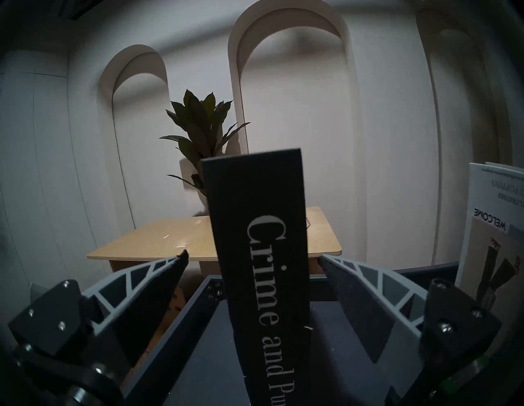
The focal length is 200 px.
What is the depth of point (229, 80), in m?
1.258
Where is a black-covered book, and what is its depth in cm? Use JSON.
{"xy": [255, 191], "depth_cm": 7.9}
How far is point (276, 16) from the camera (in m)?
1.256
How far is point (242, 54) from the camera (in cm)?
137.4
